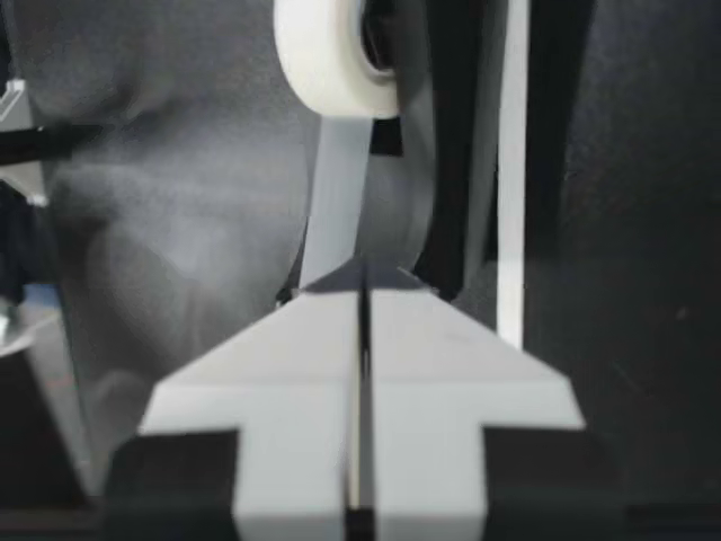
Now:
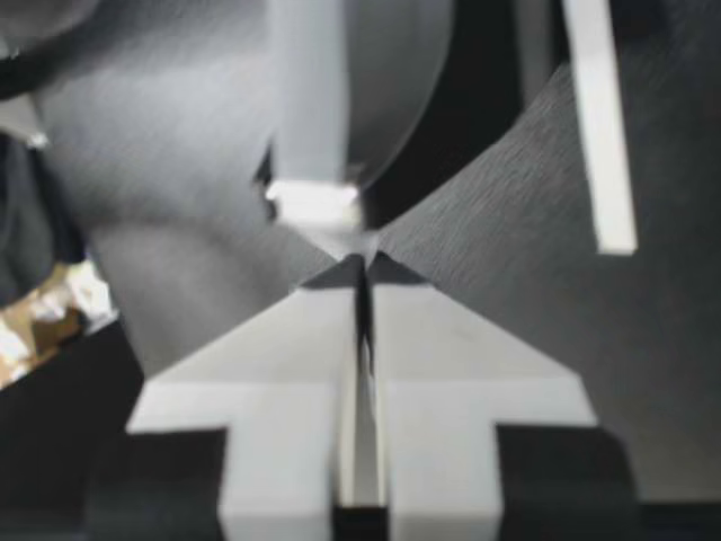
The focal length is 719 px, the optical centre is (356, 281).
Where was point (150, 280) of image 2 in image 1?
[110, 339]
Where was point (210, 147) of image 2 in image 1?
[204, 246]
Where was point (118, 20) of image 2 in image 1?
[152, 133]
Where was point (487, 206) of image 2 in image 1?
hidden
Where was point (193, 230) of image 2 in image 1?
[167, 307]
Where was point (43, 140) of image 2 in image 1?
[43, 200]
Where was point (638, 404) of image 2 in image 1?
hidden
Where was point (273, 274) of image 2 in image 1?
hidden
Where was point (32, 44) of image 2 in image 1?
[61, 124]
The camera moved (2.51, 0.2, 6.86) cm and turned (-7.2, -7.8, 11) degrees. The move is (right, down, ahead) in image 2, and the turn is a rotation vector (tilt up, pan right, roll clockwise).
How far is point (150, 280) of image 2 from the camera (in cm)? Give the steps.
Match in image 1: (110, 339)
Lens distortion: small
Corrected for the turn = (110, 339) rotated by (7.2, 7.8, -11) degrees = (222, 283)
Parallax in x = 222 - 150 = 72 px
Pixels from centre = 222 - 356 = -134 px
Depth = (focal length * move right - pixels from centre * move ahead) / parallax = (719 * 2.51 - (-134) * 6.86) / 72 = (1804.69 - (-919.24)) / 72 = 2723.93 / 72 = 37.8 cm
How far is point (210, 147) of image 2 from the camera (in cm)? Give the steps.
Match in image 1: (204, 246)
Lens distortion: small
Corrected for the turn = (204, 246) rotated by (7.2, 7.8, -11) degrees = (290, 177)
Parallax in x = 290 - 210 = 80 px
Pixels from centre = 290 - 356 = -66 px
Depth = (focal length * move right - pixels from centre * move ahead) / parallax = (719 * 2.51 - (-66) * 6.86) / 80 = (1804.69 - (-452.76)) / 80 = 2257.45 / 80 = 28.2 cm
